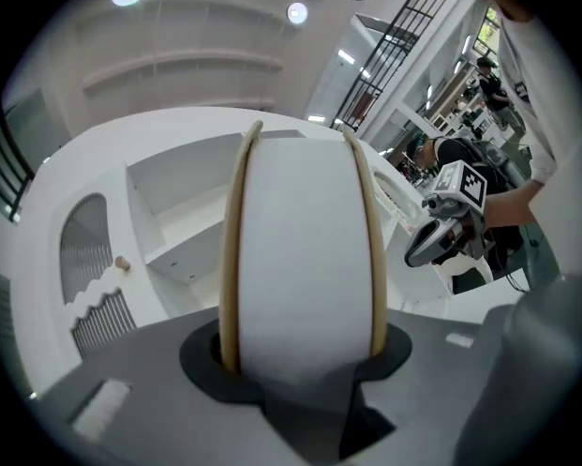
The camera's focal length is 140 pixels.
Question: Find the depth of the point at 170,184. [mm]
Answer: Roughly 380 millimetres.

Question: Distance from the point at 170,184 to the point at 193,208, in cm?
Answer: Roughly 13 centimetres.

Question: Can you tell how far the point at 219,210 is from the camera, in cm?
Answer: Roughly 52 centimetres.

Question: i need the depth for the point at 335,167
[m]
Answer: Roughly 0.08 metres.

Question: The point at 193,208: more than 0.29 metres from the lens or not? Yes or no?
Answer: Yes.

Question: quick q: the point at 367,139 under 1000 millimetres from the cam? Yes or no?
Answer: No.

